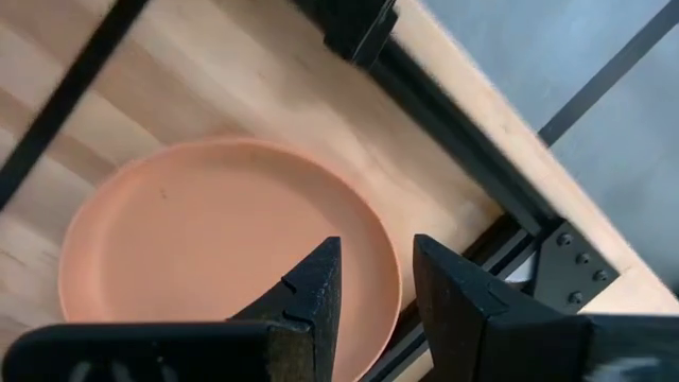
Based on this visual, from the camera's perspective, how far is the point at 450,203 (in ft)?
0.691

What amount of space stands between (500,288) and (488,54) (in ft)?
3.567

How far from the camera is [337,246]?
0.096 meters

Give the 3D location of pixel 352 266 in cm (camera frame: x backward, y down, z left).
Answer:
(-21.6, 4.7, -0.4)

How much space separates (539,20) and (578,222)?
3.310 ft

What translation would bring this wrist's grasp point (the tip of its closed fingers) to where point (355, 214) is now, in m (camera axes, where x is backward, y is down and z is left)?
(-0.095, -0.005, 0.005)

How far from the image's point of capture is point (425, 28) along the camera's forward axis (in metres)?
0.174

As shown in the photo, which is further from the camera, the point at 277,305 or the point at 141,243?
the point at 141,243

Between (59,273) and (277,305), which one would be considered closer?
(277,305)

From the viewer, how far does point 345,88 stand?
18.1 centimetres

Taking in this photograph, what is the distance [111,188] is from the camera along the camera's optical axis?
18.3 cm

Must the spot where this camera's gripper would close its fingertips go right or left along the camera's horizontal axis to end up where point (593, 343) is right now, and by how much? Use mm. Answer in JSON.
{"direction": "right", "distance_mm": 17}

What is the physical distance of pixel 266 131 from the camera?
184mm

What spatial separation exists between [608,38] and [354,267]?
4.035 ft

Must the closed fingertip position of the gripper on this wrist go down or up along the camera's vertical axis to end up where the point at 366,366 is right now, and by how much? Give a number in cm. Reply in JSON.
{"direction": "down", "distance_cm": 9.4}

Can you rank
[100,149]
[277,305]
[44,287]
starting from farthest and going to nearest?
[44,287] → [100,149] → [277,305]

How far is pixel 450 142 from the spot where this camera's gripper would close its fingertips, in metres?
0.095

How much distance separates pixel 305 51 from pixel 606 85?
1.248 meters

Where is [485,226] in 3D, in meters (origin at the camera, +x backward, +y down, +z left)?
(-0.219, 0.022, -0.088)

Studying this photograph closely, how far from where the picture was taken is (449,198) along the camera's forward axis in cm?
20.9

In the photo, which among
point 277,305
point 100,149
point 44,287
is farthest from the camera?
point 44,287

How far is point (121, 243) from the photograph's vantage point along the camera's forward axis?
19.5 cm

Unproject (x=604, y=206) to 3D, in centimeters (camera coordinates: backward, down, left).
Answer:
(-119.6, 5.0, -90.2)

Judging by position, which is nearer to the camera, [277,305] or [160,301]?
[277,305]

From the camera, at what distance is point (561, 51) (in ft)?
3.346

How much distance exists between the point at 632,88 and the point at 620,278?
1.162m

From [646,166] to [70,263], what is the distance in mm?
1533
